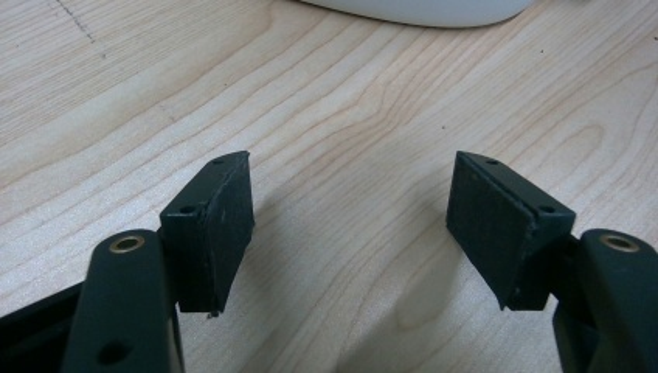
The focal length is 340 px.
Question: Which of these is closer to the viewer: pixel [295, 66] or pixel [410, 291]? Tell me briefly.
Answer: Checking pixel [295, 66] against pixel [410, 291], the one with less depth is pixel [410, 291].

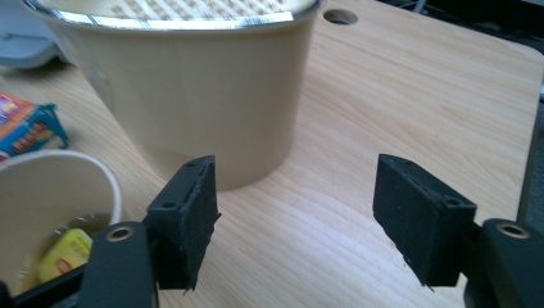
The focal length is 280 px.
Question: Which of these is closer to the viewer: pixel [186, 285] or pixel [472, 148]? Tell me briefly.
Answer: Checking pixel [186, 285] against pixel [472, 148], the one with less depth is pixel [186, 285].

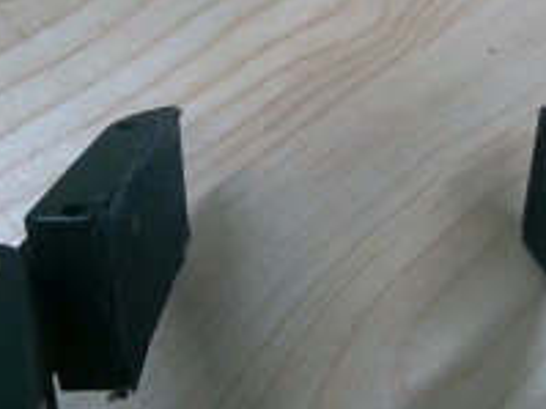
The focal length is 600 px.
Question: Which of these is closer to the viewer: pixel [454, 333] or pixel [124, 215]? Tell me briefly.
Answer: Checking pixel [454, 333] against pixel [124, 215], the one with less depth is pixel [124, 215].

